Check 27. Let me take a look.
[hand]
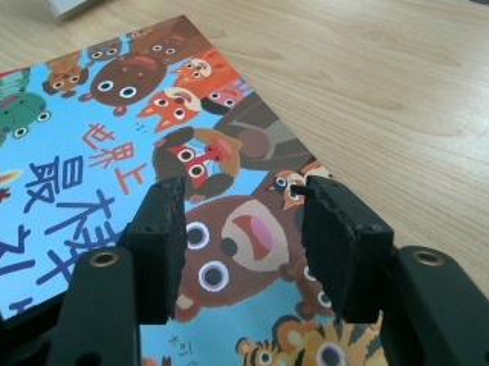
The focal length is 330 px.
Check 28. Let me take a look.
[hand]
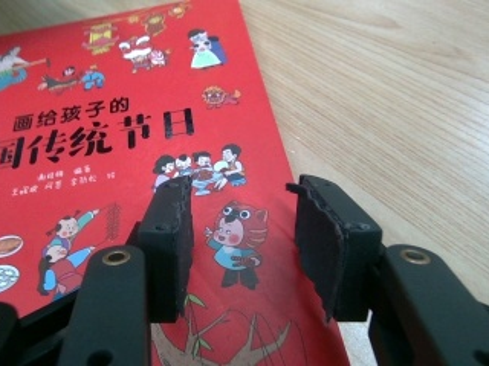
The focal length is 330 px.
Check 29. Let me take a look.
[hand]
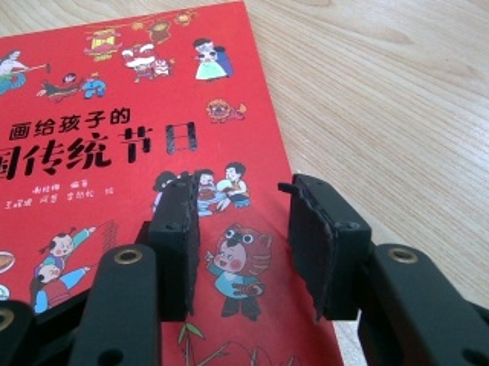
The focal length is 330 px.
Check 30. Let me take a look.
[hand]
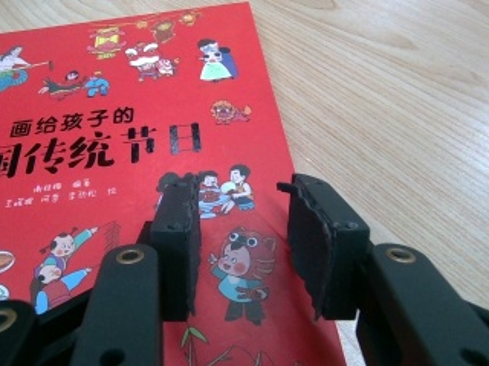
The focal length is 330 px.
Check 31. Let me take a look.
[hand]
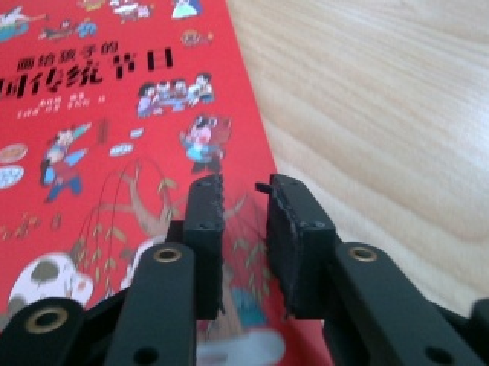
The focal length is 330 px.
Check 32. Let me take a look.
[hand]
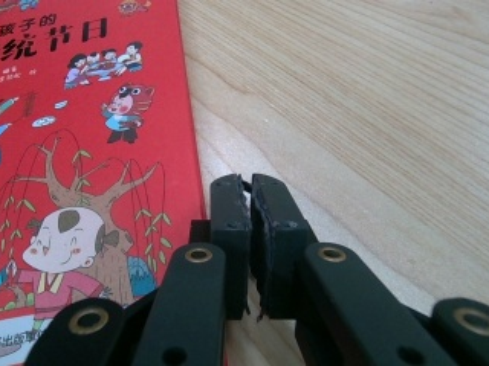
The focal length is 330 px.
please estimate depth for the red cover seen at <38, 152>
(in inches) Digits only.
4.8

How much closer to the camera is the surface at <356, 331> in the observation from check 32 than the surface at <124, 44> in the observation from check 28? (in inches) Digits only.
4.6

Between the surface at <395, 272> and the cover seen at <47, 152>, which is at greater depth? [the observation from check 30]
cover seen at <47, 152>

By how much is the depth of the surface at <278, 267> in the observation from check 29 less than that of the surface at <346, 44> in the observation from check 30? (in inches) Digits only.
2.9

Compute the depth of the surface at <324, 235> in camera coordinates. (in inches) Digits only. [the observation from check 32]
4.4

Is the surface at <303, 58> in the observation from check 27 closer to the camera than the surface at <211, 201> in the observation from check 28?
No.

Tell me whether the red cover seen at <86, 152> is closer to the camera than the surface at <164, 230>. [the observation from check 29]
No.

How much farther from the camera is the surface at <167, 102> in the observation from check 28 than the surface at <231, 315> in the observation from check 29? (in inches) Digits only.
1.8

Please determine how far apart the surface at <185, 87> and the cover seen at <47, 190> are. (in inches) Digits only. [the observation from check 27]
3.5

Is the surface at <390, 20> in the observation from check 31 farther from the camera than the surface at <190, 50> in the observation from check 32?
Yes.

